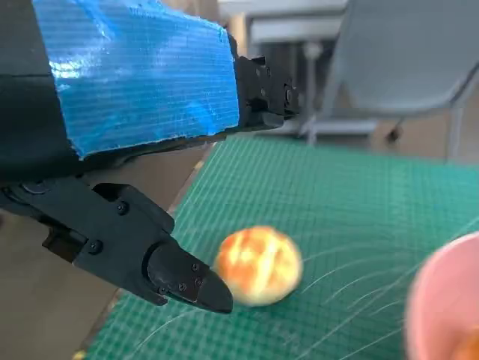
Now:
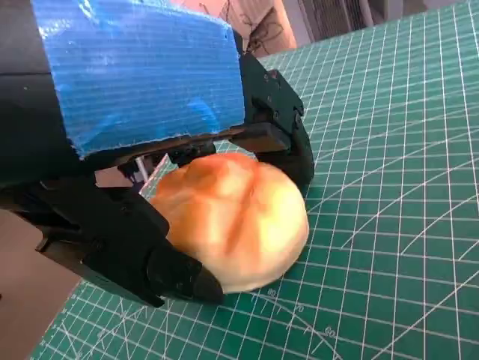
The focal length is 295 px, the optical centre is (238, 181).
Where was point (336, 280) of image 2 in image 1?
[298, 308]
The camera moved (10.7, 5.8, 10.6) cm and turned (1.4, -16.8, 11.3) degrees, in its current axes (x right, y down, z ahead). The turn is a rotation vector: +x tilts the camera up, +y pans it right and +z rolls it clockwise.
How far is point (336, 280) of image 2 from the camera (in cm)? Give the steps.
Same point in image 1: (298, 308)
Lens distortion: small
Corrected for the turn = (298, 308) rotated by (-1.4, 16.8, -11.3) degrees = (427, 308)
Disparity in x = 427 − 336 = 91 px
Pixels from centre = 427 − 238 = 189 px
Depth = (focal length × move right − pixels from centre × move ahead) ÷ disparity = (295 × 10.7 − 189 × 10.6) ÷ 91 = (3156.5 − 2003.4) ÷ 91 = 1153.1 ÷ 91 = 12.7 cm
